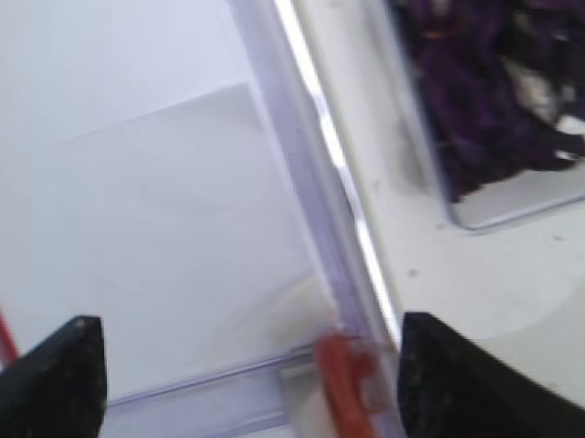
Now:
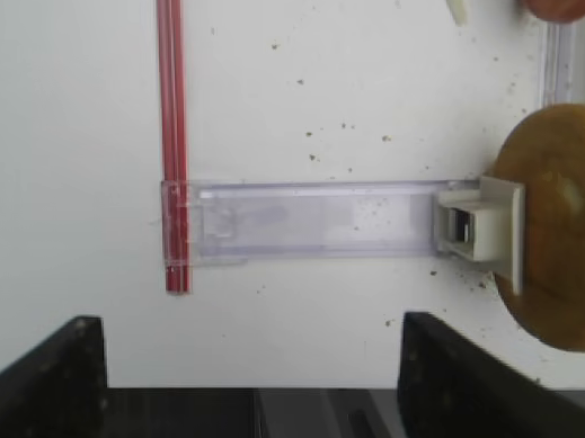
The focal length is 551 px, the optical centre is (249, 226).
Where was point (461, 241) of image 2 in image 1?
out of view
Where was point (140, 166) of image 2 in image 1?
out of view
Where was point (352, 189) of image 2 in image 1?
out of view
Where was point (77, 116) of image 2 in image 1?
out of view
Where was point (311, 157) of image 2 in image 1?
out of view
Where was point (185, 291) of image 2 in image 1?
out of view
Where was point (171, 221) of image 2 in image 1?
out of view
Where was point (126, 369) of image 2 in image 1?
out of view
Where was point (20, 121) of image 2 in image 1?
out of view
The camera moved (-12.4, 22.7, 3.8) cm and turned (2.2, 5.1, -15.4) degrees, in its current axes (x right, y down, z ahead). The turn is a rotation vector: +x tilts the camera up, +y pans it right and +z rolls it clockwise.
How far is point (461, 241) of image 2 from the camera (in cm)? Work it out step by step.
In image 1: out of view, so can't triangulate
Depth by eye: about 22.5 cm
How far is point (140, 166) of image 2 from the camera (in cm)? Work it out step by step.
In image 1: out of view, so can't triangulate
Depth by eye: about 25.0 cm
